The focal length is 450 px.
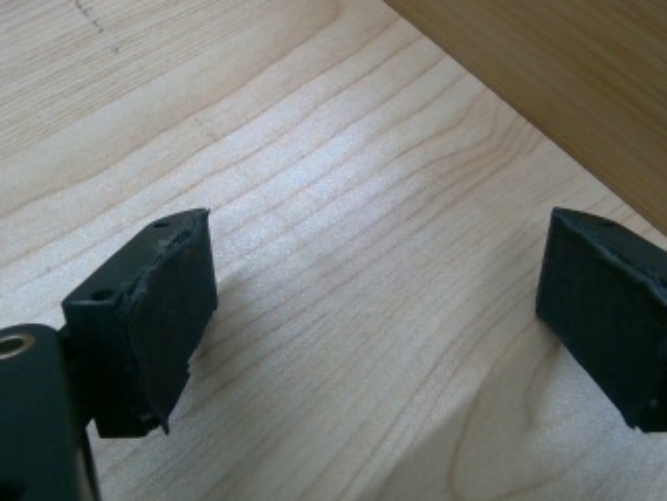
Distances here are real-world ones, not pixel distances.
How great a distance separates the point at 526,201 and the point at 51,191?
4.68 inches

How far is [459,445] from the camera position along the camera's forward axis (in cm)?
8.8

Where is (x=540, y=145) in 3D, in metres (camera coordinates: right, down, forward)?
(0.055, -0.028, 0.118)

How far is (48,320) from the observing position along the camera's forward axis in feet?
0.33

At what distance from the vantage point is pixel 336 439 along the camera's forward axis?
0.294ft

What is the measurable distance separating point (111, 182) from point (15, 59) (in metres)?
0.06

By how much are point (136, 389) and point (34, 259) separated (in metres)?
0.06

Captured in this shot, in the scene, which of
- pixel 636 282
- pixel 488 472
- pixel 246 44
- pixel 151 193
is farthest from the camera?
pixel 246 44

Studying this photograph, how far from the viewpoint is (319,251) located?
0.350 ft

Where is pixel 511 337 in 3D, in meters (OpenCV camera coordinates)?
(0.039, 0.019, 0.097)

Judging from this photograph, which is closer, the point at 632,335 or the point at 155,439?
the point at 632,335

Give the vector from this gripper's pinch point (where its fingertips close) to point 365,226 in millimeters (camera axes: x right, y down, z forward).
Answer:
(0, -1, 2)

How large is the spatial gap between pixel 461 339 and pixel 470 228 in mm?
27

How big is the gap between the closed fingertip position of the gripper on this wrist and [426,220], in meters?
0.01

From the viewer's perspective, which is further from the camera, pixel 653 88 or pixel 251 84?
pixel 251 84

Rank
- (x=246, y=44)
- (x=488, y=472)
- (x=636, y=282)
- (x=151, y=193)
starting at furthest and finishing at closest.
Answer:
(x=246, y=44) > (x=151, y=193) > (x=488, y=472) > (x=636, y=282)

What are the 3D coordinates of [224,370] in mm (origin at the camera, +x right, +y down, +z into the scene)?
(-23, 25, 96)

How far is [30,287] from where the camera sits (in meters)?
0.10

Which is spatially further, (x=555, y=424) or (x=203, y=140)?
(x=203, y=140)

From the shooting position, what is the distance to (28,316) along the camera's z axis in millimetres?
101

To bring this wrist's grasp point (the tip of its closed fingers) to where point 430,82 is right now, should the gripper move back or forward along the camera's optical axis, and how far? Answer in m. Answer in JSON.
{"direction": "forward", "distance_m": 0.021}

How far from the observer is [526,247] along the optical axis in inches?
4.18

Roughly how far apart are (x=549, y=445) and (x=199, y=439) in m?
0.07

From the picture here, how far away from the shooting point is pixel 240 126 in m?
0.12

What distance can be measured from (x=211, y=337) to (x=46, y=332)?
3.9 centimetres

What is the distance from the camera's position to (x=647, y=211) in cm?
10.7

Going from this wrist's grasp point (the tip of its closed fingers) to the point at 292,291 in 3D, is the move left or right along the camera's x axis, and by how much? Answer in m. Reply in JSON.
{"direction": "left", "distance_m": 0.017}
